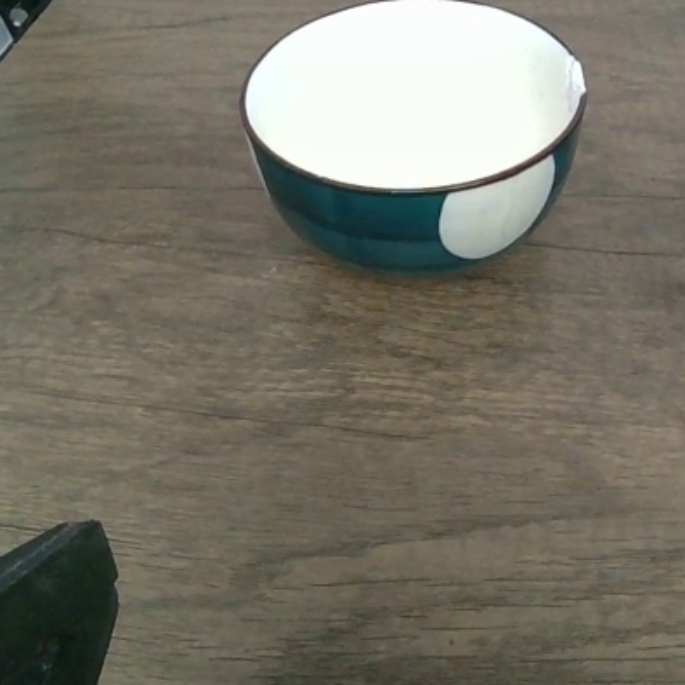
Operator: What's the left-right and up-down distance between where the gripper is pointing and the small white bowl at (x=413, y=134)?
[A] 5mm to the left, 22mm up
[B] 5mm to the left, 22mm down
Robot: [A]
Operator: After a 280mm push forward along its pointing axis, is the end effector still shy of the small white bowl?
[A] Yes
[B] No
Robot: [B]
